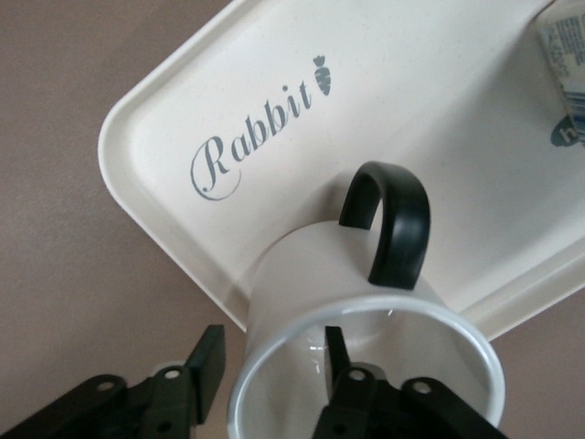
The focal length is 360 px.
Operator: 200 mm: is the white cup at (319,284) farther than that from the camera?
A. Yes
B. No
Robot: B
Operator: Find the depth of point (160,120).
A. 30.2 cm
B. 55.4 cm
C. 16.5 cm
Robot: C
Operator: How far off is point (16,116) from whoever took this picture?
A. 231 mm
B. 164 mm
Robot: B
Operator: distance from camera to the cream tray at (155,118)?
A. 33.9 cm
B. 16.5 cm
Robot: B
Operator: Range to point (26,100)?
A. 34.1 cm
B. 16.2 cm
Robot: B
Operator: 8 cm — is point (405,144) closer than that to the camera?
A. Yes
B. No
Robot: B
